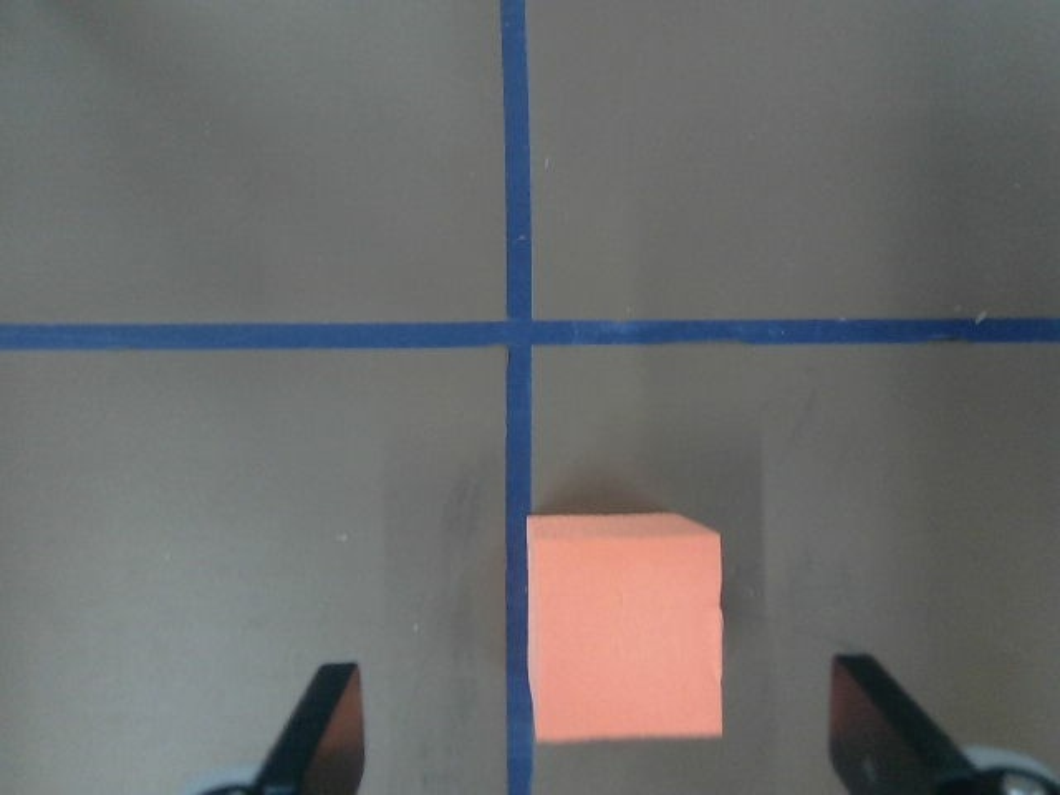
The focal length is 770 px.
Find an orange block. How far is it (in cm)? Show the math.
Position in the image: (623, 587)
Edges: (529, 627), (721, 627)
Apparent size = 721 - 529 = 192 px
Physical size ~ 6.0 cm
Distance = focal length * physical size / apparent size = 770 * 6.0 / 192 = 24.1 cm
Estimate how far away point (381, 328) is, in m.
0.301
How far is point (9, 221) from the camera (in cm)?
29.7
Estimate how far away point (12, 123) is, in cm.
29.8
